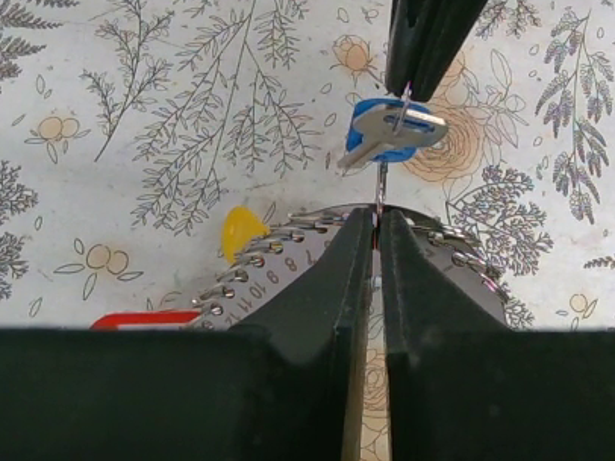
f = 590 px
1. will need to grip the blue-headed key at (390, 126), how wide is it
26 mm.
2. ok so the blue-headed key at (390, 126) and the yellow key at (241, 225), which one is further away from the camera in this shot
The yellow key.
